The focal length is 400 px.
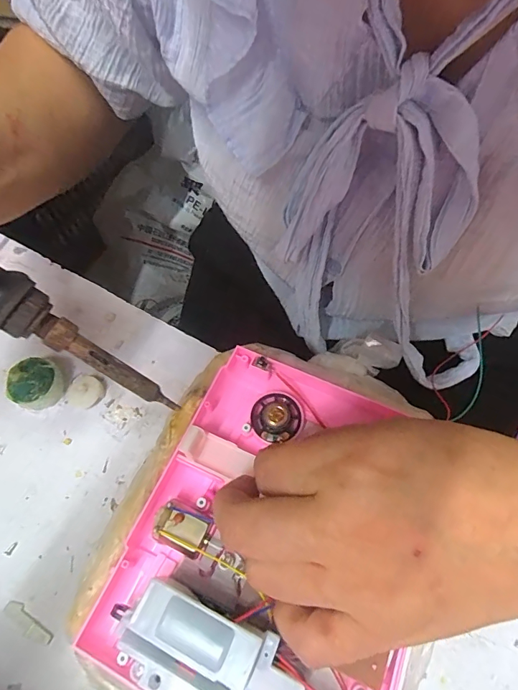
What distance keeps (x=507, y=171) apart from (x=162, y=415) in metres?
0.231

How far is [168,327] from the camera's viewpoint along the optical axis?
29.8 centimetres

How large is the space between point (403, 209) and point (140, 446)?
8.10 inches

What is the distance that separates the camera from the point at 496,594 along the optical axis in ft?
0.454

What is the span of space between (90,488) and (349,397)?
0.549 feet

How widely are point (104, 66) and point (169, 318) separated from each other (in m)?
0.722

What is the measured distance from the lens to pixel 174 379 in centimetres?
28.2

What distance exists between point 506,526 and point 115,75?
1.063 feet

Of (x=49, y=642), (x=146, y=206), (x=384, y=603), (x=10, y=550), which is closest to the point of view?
(x=384, y=603)

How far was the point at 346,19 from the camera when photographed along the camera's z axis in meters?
0.153

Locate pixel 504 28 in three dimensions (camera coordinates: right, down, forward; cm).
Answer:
(8.8, -11.4, 14.5)

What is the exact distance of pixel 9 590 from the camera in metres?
0.221

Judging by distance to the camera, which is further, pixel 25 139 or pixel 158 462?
pixel 25 139

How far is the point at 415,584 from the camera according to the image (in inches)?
5.33

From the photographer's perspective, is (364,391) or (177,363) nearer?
(364,391)

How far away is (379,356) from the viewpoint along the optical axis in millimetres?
247

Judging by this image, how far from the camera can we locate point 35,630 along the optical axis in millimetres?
210

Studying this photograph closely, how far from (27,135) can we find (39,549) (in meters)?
0.249

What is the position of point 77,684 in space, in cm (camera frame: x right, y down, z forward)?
(-9.1, 17.1, 20.3)

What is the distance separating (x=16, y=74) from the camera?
275 mm

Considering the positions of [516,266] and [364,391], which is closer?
[516,266]

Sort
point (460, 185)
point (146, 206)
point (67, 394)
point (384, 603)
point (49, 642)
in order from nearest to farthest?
point (384, 603) < point (460, 185) < point (49, 642) < point (67, 394) < point (146, 206)

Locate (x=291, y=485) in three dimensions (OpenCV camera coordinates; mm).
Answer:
(13, 55, 158)
